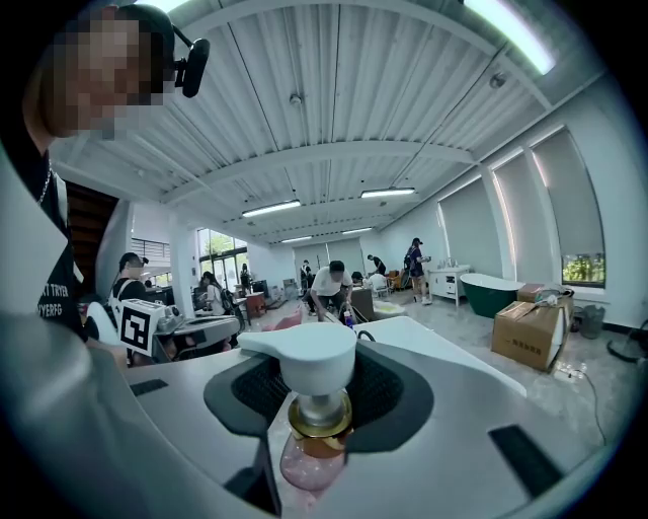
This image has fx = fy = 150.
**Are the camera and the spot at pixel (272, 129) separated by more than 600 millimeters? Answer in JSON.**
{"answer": true}

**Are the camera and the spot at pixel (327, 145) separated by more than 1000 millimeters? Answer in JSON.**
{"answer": true}

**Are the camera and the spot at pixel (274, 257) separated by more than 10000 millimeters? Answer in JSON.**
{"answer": false}

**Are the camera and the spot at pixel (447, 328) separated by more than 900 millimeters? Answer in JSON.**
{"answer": true}

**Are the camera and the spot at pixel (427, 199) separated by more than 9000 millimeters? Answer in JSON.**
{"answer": false}

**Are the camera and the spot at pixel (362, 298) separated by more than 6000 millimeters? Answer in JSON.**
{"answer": false}

